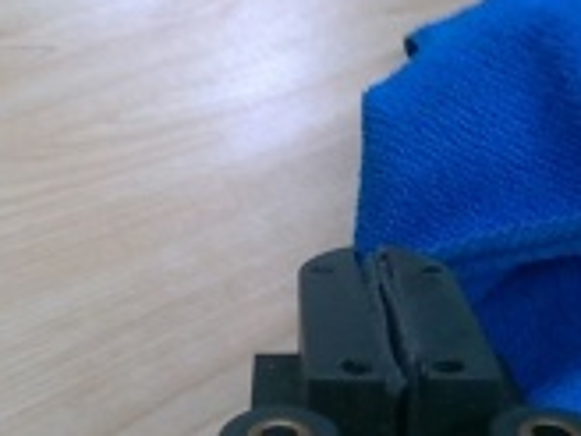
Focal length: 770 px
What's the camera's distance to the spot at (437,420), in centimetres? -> 7.8 centimetres
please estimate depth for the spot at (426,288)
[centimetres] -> 9.8 centimetres
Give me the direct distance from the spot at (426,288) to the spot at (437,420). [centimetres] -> 2.3 centimetres
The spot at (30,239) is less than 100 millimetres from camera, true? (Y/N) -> N
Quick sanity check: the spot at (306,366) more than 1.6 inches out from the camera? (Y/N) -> Y
